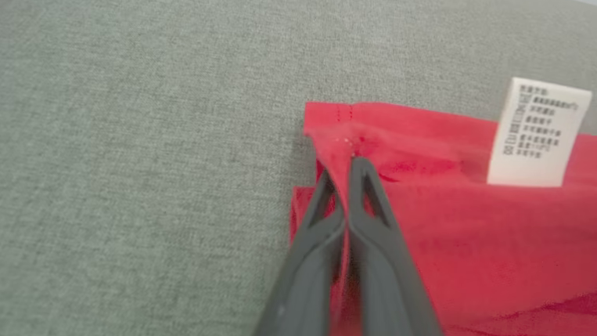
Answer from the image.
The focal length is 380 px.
Q: Out of pixel (x=267, y=139) and pixel (x=421, y=53), which one is the farther away?
A: Pixel (x=421, y=53).
Q: Which is more close to camera, pixel (x=139, y=32) or pixel (x=303, y=12)?
A: Pixel (x=139, y=32).
Q: Need the camera-distance difference: pixel (x=560, y=16) minus pixel (x=113, y=24). I need it in mm. Roughly is fine. Spell it out.
A: One hundred four millimetres.
Q: Does pixel (x=400, y=50) sit beyond the 120 millimetres mark from the camera? (yes/no)
A: Yes.
Q: what is distance between pixel (x=267, y=139) and pixel (x=113, y=24)
I need it in mm. Roughly is fine. Spell it out.
A: One hundred three millimetres.
Q: What distance is there between pixel (x=560, y=16) and pixel (x=421, y=53), in mm? Roughly is fine. Spell it out.
A: One hundred eighty-seven millimetres.
